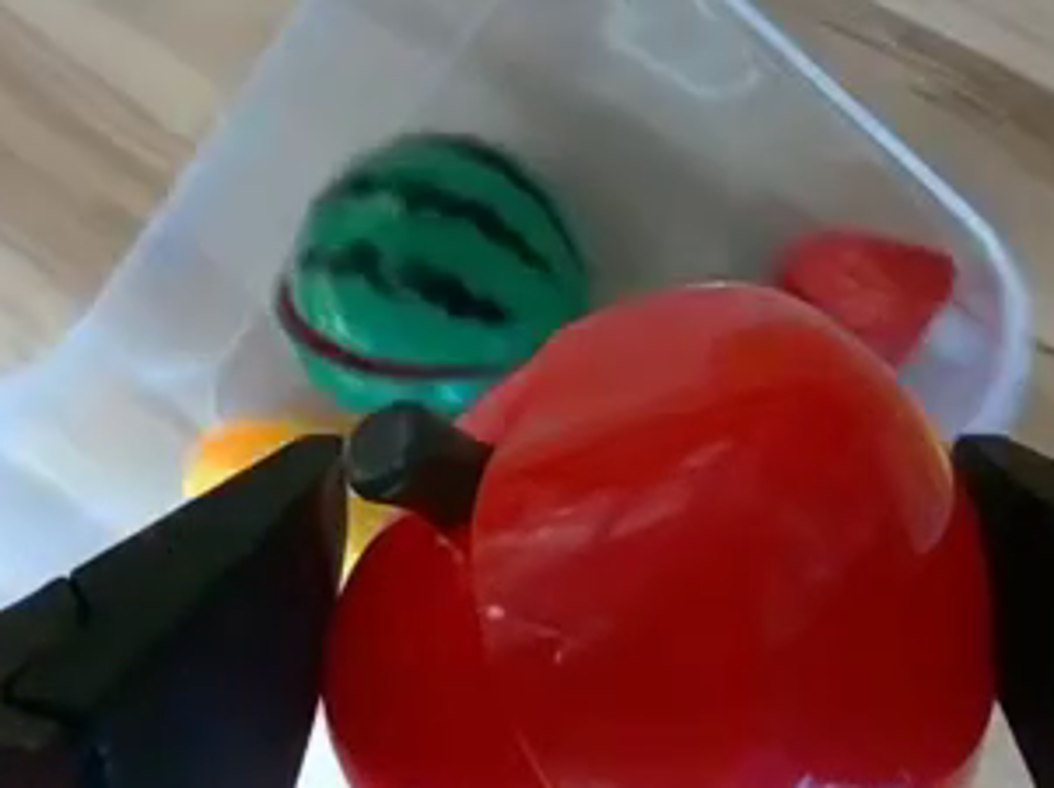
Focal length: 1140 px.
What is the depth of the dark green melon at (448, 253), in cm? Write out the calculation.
Real size: about 5.9 cm
Endpoints: (305, 365), (540, 182)
Apparent size = sqrt((540 - 305)^2 + (365 - 182)^2) = 298 px
Distance from the camera = focal length * real size / apparent size = 1140 * 5.9 / 298 = 22.6 cm
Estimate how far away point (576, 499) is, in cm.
8.7
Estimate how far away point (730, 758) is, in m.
0.082
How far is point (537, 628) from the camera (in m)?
0.084
